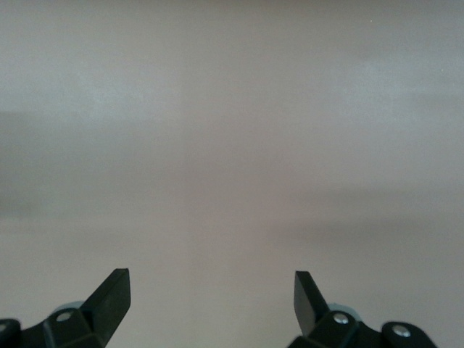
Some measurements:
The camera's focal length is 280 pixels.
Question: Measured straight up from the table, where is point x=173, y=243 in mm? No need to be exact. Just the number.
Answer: 0

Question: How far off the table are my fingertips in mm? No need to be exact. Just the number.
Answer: 415

